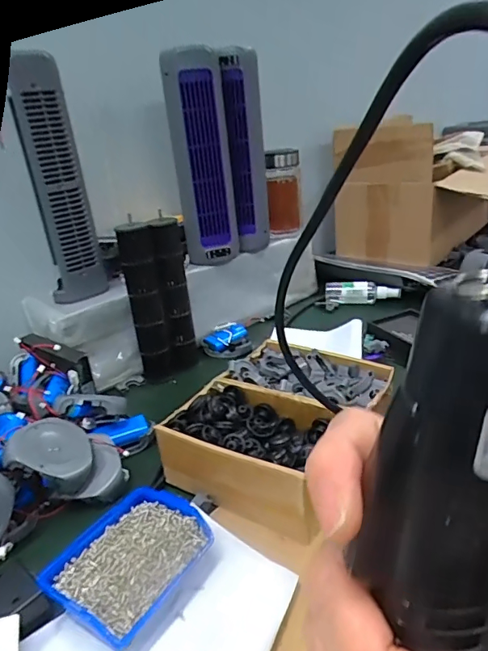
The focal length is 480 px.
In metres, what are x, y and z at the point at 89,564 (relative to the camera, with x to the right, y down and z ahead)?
(-0.116, 0.180, 0.361)

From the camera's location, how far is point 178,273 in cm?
65.8

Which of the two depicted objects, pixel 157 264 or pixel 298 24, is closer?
pixel 157 264

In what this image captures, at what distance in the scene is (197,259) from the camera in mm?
766

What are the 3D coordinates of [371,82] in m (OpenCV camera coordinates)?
(0.219, -0.418, 0.829)

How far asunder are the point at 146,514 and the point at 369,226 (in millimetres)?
830

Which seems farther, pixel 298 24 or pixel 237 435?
pixel 298 24

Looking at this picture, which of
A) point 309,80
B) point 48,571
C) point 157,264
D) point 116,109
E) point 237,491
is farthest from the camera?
point 309,80

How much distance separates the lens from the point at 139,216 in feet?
2.75

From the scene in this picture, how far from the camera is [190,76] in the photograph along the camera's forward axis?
25.96 inches

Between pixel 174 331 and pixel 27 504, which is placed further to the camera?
pixel 174 331

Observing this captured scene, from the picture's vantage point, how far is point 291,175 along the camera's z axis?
849mm

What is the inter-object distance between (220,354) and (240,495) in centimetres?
31.5

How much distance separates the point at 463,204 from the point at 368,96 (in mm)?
314

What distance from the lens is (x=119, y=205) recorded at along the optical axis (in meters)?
0.84

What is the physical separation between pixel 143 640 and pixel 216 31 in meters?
1.10

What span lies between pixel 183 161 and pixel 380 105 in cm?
56.5

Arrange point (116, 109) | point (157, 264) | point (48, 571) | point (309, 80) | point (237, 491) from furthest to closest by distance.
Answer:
1. point (309, 80)
2. point (116, 109)
3. point (157, 264)
4. point (237, 491)
5. point (48, 571)

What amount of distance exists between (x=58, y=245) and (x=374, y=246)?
69.3cm

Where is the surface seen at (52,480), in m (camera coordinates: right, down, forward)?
(-0.177, 0.144, 0.446)

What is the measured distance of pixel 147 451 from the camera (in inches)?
21.11

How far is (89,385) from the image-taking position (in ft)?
1.97

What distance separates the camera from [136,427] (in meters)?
0.56
